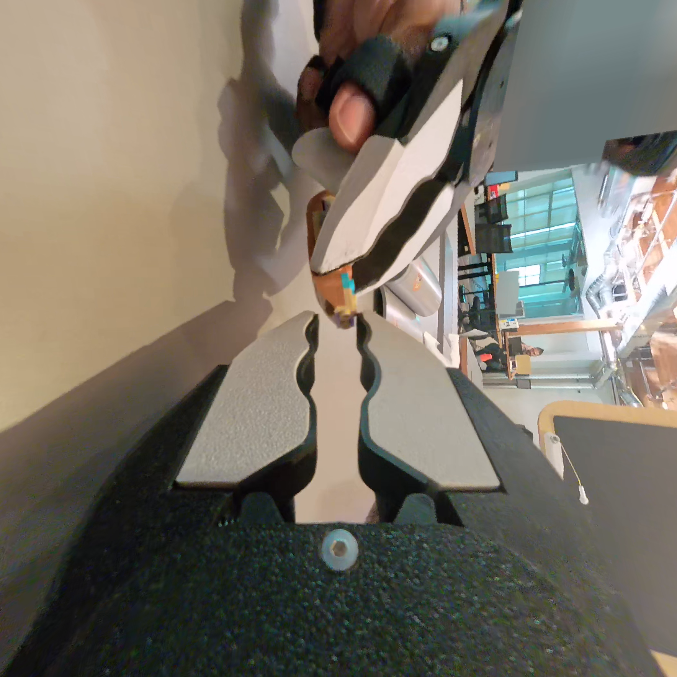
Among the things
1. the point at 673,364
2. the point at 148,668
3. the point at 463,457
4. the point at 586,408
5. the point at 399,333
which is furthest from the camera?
the point at 673,364

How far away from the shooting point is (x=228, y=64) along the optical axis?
15.7cm

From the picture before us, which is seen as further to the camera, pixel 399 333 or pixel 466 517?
pixel 399 333

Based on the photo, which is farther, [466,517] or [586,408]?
[586,408]

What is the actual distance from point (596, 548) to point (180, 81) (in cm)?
20.2

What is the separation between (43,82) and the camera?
0.092 metres

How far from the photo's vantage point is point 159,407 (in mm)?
116

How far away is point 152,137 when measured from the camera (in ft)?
0.395

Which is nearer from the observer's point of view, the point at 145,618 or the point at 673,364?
the point at 145,618

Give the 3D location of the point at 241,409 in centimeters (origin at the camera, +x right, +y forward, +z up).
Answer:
(-2.5, 8.0, -1.8)

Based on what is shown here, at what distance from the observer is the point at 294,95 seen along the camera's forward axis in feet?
0.678

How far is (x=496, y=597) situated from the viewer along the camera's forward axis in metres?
0.045

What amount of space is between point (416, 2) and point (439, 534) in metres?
0.193

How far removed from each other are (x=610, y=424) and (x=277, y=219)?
2.018 ft

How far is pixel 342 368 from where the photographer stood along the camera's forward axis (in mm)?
239

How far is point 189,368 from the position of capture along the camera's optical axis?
0.127m

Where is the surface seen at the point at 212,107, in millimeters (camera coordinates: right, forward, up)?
(-60, 147, 110)

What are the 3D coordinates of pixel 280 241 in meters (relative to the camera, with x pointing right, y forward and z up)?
(-0.035, 0.184, 0.058)

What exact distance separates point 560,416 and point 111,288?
2.095 ft

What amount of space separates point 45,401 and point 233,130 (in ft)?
0.475

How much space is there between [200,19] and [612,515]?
2.254 feet

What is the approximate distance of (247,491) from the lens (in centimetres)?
6.3

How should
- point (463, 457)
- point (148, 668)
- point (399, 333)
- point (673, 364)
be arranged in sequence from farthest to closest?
point (673, 364) > point (399, 333) > point (463, 457) > point (148, 668)
